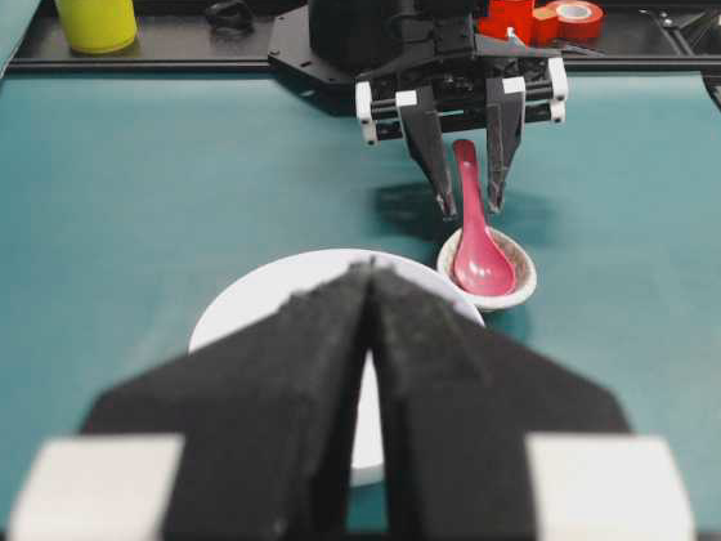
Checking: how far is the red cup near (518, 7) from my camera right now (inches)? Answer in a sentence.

The red cup near (518, 7) is at a depth of 28.4 inches.

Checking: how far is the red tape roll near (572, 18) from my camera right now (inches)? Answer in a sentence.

The red tape roll near (572, 18) is at a depth of 30.3 inches.

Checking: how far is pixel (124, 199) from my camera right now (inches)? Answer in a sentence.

Pixel (124, 199) is at a depth of 22.6 inches.

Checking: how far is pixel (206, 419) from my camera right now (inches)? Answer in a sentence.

Pixel (206, 419) is at a depth of 2.5 inches.

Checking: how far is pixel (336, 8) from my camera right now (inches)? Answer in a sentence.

Pixel (336, 8) is at a depth of 26.4 inches.

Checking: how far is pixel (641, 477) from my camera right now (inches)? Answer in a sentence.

Pixel (641, 477) is at a depth of 2.3 inches.

